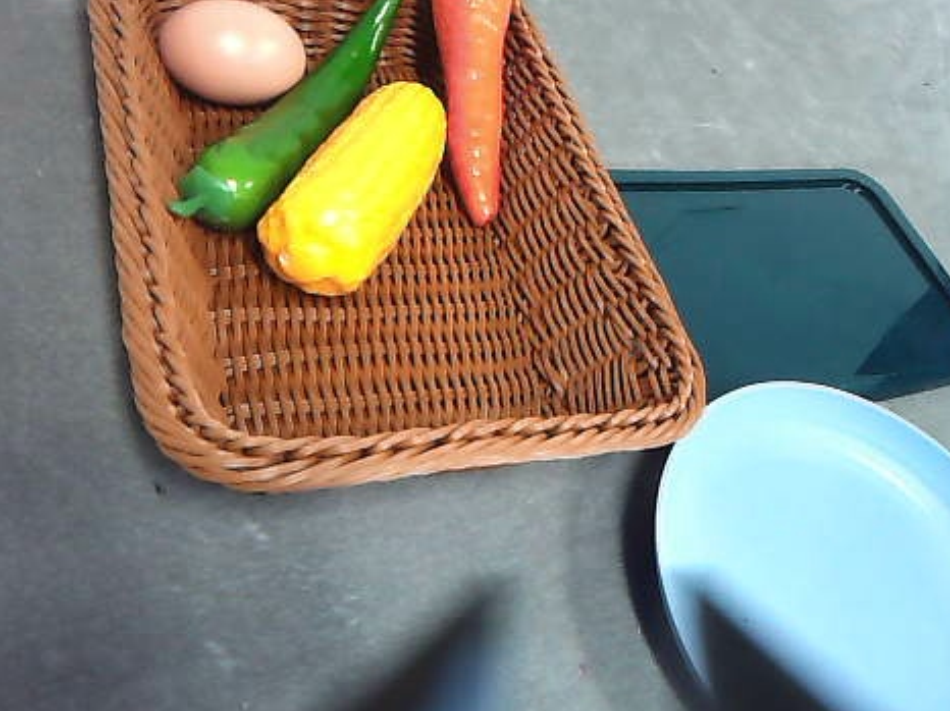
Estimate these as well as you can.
Operator: For someone standing in front of the camera and facing it, is the plate at (834, 530) to their right or left?
Robot: left
Operator: Which is nearer to bumping into the bottom border of the picture: the peach-coloured egg at (233, 51) or the green pepper at (241, 170)?
Robot: the green pepper
